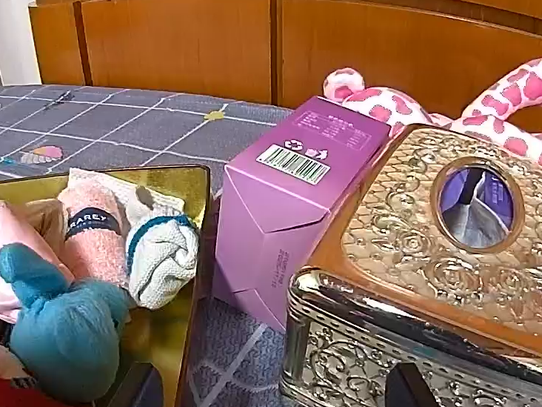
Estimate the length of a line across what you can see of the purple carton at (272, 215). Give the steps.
Physical span ≈ 14.0 cm
Opposite edges: (229, 294), (334, 104)
Span in the image = √((334 - 229)² + (294 - 104)²) = 217 px
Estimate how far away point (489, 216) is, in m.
0.195
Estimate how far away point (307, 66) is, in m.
0.551
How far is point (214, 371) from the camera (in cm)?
25.0
